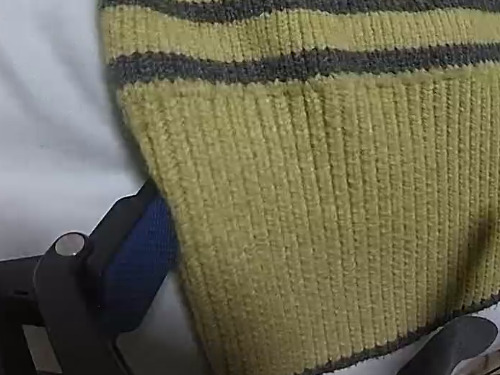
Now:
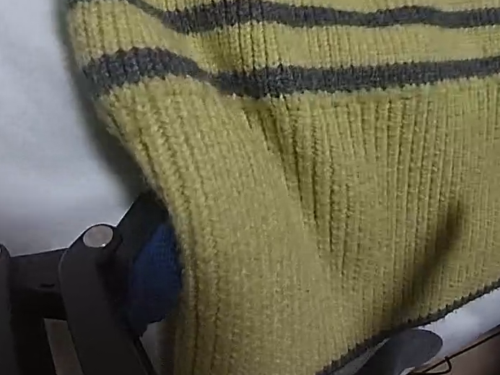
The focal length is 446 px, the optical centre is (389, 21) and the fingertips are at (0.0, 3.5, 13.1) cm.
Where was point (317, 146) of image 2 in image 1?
[362, 125]
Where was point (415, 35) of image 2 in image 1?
[456, 19]
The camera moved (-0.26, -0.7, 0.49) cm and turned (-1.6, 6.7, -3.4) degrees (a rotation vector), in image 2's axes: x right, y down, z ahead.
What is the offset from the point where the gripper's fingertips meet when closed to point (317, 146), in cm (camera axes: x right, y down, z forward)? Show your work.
In image 1: (362, 125)
Lens distortion: small
Corrected for the turn = (362, 125) rotated by (1.6, -6.7, 3.4) degrees = (304, 110)
Parallax in y = 110 - 146 = -36 px
Pixels from centre = 110 - 21 = 89 px
Depth = (focal length · move down - pixels from centre · move ahead) / parallax = (446 · (-0.7) - 89 · 0.49) / (-36) = (-312.2 - 43.61) / (-36) = -355.81 / (-36) = 9.9 cm
Right of the camera ≈ -1.7 cm
Down from the camera ≈ 2.9 cm
From the fingertips = (right, down, depth) - fingertips = (-1.7, 2.9, 9.9) - (0.0, 3.5, 13.1) = (-1.7, -0.6, -3.2) cm
Between the fingers? maybe
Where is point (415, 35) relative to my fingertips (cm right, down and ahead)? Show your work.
In image 1: (456, 19)
Lens distortion: small
Corrected for the turn = (456, 19) rotated by (1.6, -6.7, 3.4) degrees = (404, 9)
Parallax in y = 9 - 35 = -26 px
Pixels from centre = 9 - 21 = -12 px
Depth = (focal length · move down - pixels from centre · move ahead) / parallax = (446 · (-0.7) - (-12) · 0.49) / (-26) = (-312.2 - (-5.88)) / (-26) = -306.32 / (-26) = 11.8 cm
Right of the camera = (x - centre x) · depth / focal length = (415 - 389) · 11.8 / 446 = 0.7 cm
Down from the camera = (y - centre y) · depth / focal length = (35 - 21) · 11.8 / 446 = 0.4 cm
From the fingertips = (right, down, depth) - fingertips = (0.7, 0.4, 11.8) - (0.0, 3.5, 13.1) = (0.7, -3.1, -1.3) cm
Between the fingers? no
